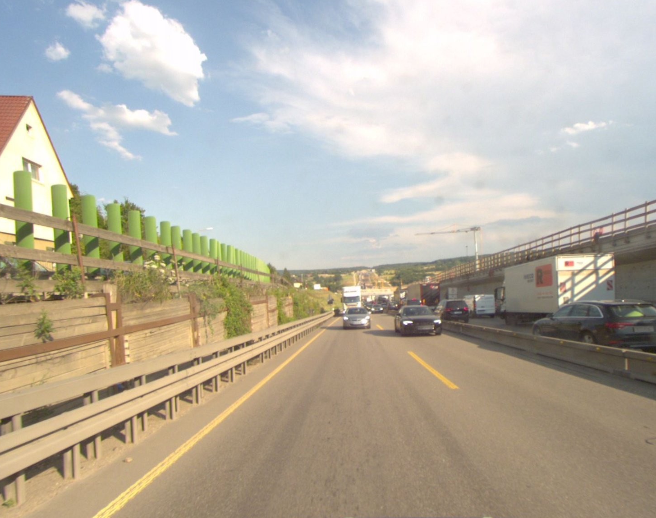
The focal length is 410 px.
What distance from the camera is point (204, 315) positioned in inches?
381

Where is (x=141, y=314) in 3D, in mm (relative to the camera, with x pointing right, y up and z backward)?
(-3076, -966, -6962)

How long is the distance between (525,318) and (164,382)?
20.2 metres

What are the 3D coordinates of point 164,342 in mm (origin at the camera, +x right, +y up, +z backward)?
(-2954, -1561, -7528)

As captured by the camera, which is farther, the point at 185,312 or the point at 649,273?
the point at 649,273

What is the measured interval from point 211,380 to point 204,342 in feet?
8.60

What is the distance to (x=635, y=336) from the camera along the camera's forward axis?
28.2 feet

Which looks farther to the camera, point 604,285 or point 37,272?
point 604,285

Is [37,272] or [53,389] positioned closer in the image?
[53,389]

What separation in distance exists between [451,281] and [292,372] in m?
58.0

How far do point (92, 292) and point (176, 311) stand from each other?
2.13m

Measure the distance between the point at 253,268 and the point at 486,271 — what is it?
3475cm

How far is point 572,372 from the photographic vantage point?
28.2 ft

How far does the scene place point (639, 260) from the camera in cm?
2217

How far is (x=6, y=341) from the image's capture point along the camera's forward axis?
4338 millimetres

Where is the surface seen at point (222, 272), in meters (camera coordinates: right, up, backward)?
(-3.43, -0.53, -13.83)

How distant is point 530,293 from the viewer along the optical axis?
791 inches

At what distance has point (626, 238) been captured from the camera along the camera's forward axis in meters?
21.9

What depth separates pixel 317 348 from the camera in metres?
15.9

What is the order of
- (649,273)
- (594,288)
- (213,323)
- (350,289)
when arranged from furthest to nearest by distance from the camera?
1. (350,289)
2. (649,273)
3. (594,288)
4. (213,323)

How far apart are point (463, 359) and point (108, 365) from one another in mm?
9086

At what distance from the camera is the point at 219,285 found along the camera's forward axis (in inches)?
467

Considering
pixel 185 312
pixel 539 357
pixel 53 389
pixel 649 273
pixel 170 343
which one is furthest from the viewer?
pixel 649 273
